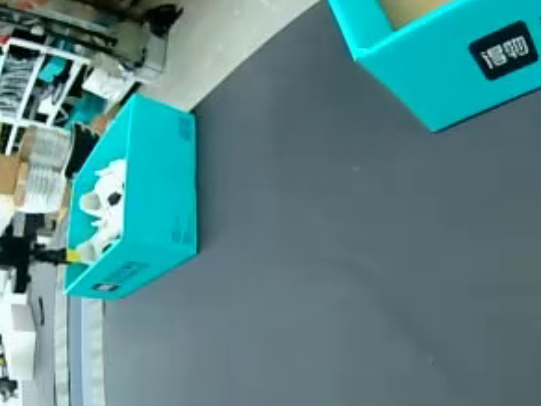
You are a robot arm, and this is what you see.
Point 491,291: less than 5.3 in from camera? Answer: No
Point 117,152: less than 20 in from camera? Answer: No
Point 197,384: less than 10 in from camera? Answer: No
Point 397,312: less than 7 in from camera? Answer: No
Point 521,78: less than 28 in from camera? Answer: Yes
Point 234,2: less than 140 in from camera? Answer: Yes
